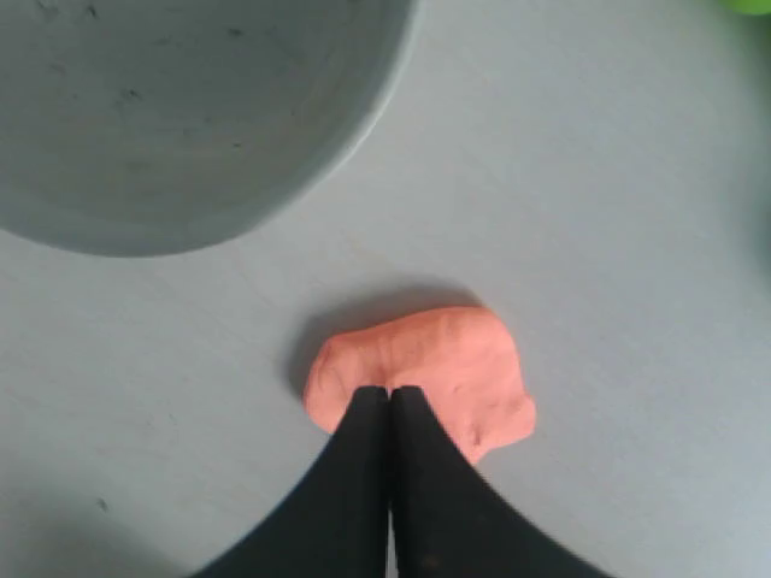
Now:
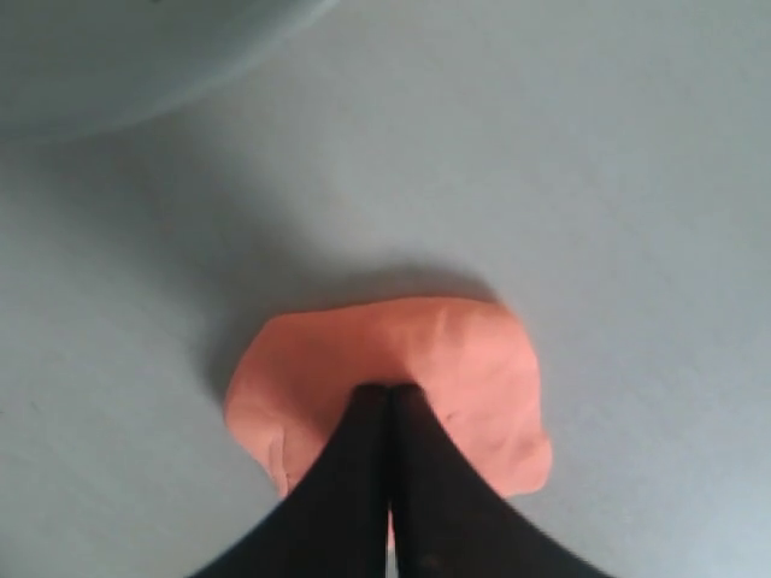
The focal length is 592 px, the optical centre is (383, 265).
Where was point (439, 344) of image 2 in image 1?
[442, 336]
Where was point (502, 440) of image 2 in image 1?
[498, 400]
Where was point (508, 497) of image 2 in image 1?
[512, 445]
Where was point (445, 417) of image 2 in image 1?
[452, 390]
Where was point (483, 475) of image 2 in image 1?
[489, 427]
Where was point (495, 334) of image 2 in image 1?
[479, 324]
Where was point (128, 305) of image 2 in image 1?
[232, 338]
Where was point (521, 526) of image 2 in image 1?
on the gripper
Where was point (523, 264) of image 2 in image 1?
[492, 275]
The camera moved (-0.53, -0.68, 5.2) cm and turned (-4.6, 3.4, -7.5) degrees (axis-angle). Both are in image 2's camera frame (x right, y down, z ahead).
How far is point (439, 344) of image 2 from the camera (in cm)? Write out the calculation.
In image 1: (442, 336)
Lens distortion: small
Without the rotation = (442, 336) rotated by (4.6, -3.4, 7.5) degrees = (400, 293)
Disparity in y = 293 - 344 = -51 px
Pixels from centre = 293 - 265 = 28 px
Depth = (focal length · move down - pixels from centre · move ahead) / disparity = (592 · (-0.68) - 28 · 5.2) / (-51) = (-402.56 - 145.6) / (-51) = -548.16 / (-51) = 10.7 cm
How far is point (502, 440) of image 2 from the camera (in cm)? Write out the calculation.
In image 1: (498, 400)
Lens distortion: small
Without the rotation = (498, 400) rotated by (4.6, -3.4, 7.5) degrees = (445, 361)
Disparity in y = 361 - 440 = -79 px
Pixels from centre = 361 - 265 = 96 px
Depth = (focal length · move down - pixels from centre · move ahead) / disparity = (592 · (-0.68) - 96 · 5.2) / (-79) = (-402.56 - 499.2) / (-79) = -901.76 / (-79) = 11.4 cm
